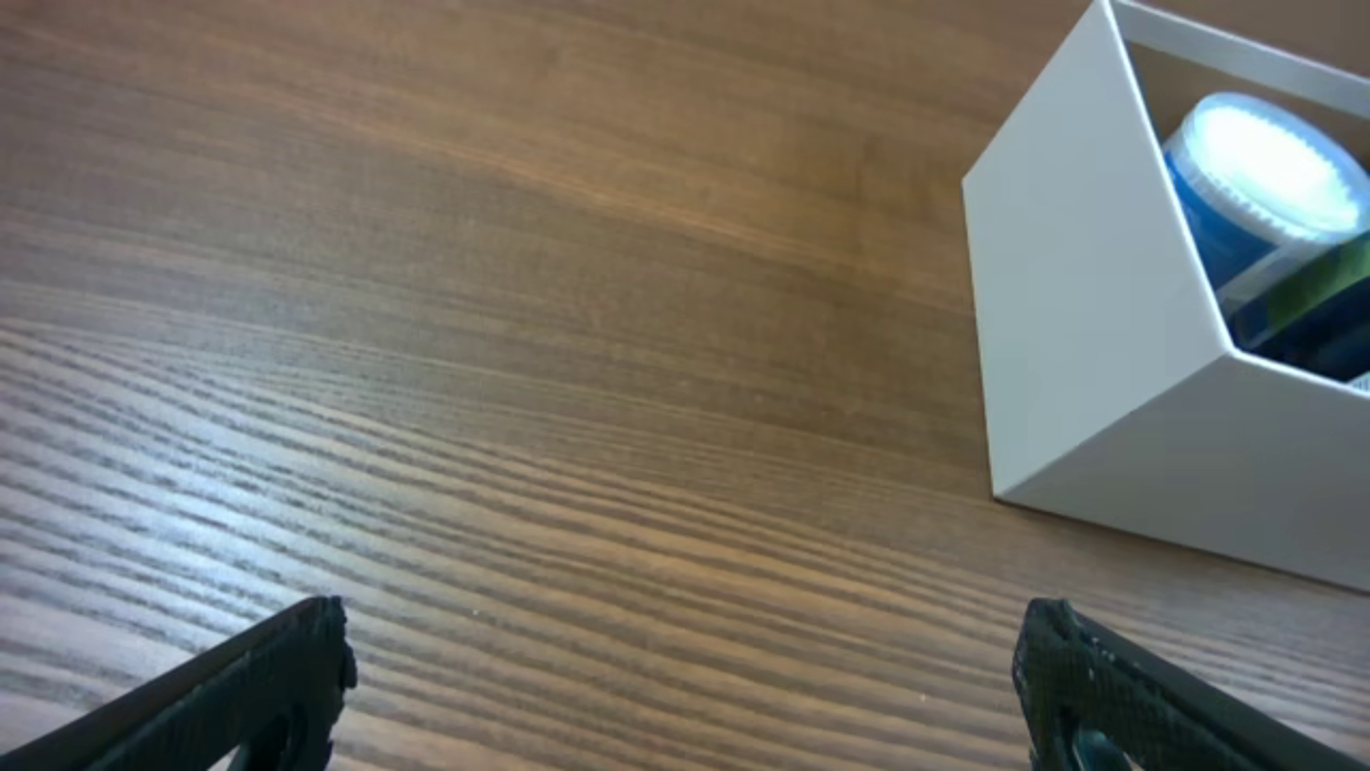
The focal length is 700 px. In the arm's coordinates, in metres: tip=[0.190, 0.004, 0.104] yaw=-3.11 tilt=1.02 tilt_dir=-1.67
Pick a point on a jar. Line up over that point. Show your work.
Jar: pixel (1274, 174)
Spot straight below the gripper: (590, 724)
Error right in the picture ≈ 0.246 m
Error up in the picture ≈ 0.197 m
Picture right, in the arm's axes = (cos(yaw), sin(yaw)) = (cos(-3.11), sin(-3.11)) = (-1.000, -0.032)
Picture up, in the arm's axes = (-sin(yaw), cos(yaw)) = (0.032, -1.000)
Move = error right × picture right + error up × picture up = 0.246 × (-1.000, -0.032) + 0.197 × (0.032, -1.000) = (-0.240, -0.205) m
New position = tip + move = (0.190, 0.004) + (-0.240, -0.205) = (-0.050, -0.201) m
Distance to move = √((-0.240)² + (-0.205)²) = 0.316 m
Lined up before the move (within 0.02 m)? 0.316 ≥ 0.02, so no
